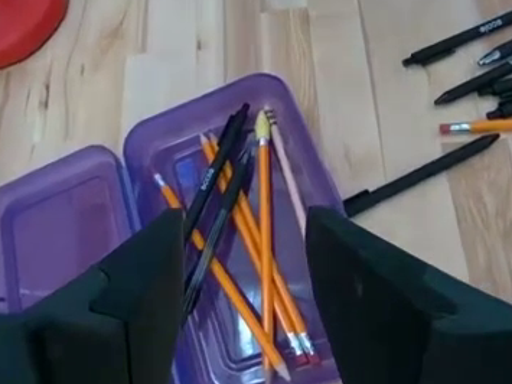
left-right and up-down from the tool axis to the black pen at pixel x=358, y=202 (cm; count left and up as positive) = (-10.1, -10.1)
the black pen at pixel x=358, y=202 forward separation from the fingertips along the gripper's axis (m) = 0.215
